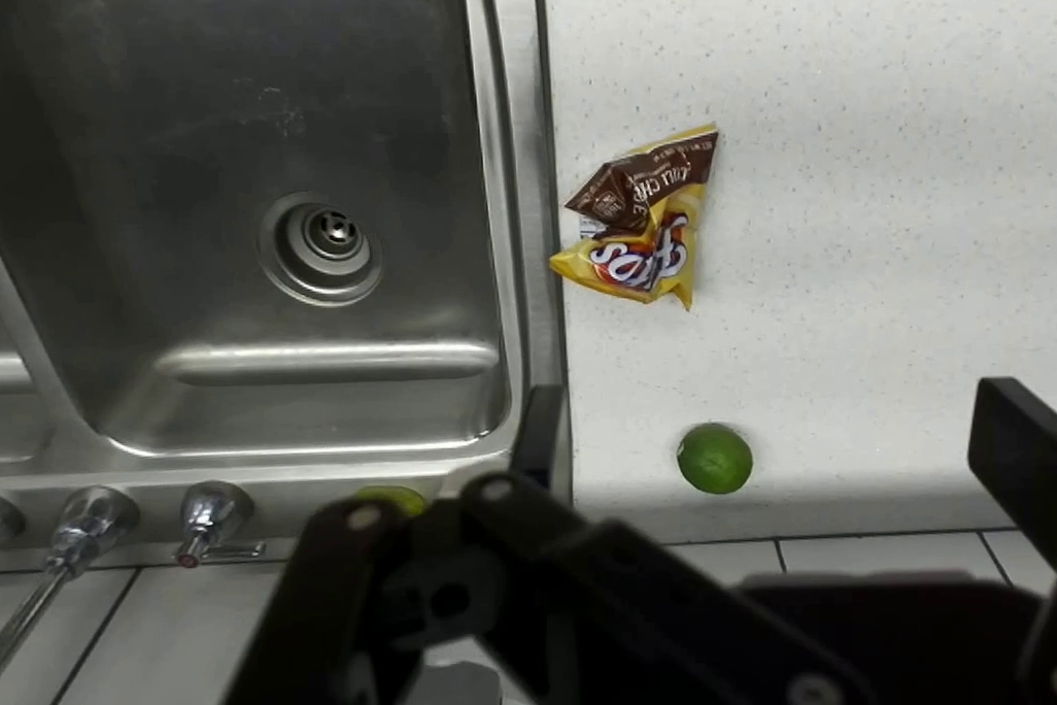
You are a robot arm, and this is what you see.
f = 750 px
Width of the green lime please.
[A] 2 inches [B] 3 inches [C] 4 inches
B

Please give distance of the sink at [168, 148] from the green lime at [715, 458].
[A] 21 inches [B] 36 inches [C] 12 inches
A

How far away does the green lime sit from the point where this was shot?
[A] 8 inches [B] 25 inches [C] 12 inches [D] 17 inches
B

